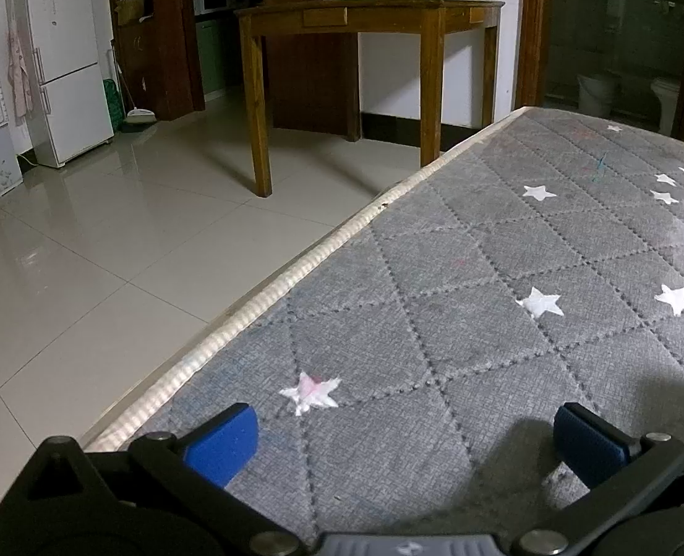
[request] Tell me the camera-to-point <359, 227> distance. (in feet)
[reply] Maybe 0.9 ft.
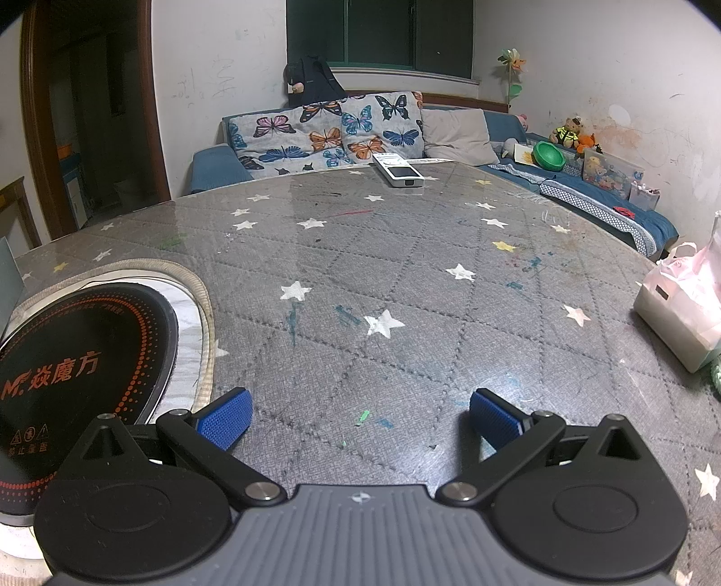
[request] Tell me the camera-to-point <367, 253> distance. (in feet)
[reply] Maybe 0.9 ft.
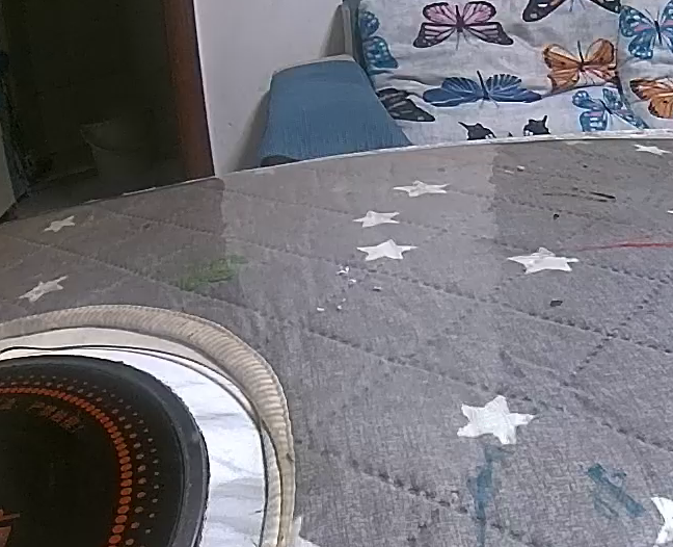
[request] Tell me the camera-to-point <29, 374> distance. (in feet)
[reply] Maybe 1.0 ft.
